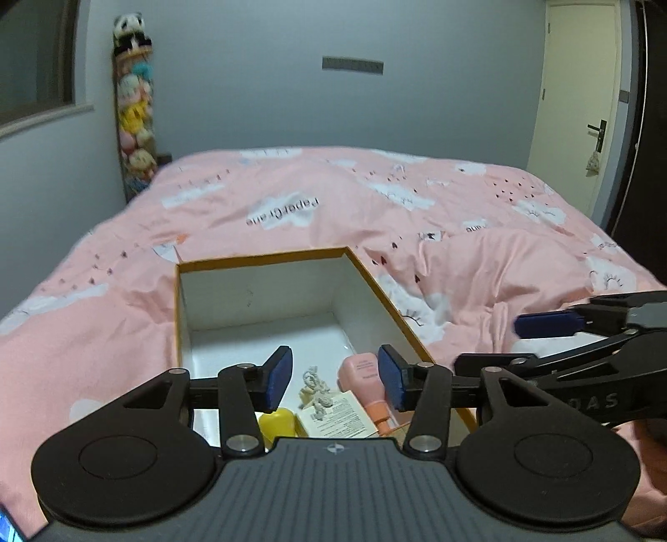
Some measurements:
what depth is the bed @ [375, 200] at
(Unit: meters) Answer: 0.728 metres.
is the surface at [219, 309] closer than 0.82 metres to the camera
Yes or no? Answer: Yes.
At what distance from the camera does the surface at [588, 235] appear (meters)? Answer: 0.776 metres.
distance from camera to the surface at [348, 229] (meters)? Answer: 0.640 metres.
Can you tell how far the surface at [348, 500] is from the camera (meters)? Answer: 0.042 metres.
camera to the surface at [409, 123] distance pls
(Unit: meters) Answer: 1.998 metres.
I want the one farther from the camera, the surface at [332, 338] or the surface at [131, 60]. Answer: The surface at [131, 60].
